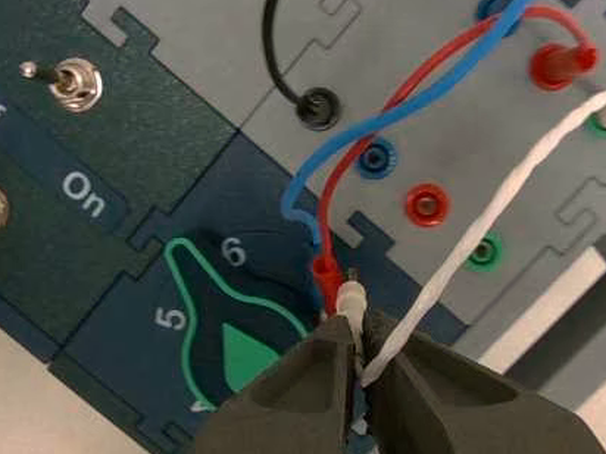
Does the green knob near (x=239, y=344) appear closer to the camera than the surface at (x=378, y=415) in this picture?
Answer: nope
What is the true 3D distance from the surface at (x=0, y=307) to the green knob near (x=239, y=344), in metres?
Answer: 0.091 metres
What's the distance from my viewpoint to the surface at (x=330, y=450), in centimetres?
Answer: 7.6 centimetres
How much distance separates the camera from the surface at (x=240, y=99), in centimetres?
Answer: 19.9 centimetres
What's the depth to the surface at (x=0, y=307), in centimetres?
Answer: 22.1 centimetres
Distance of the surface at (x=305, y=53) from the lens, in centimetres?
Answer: 19.4 centimetres
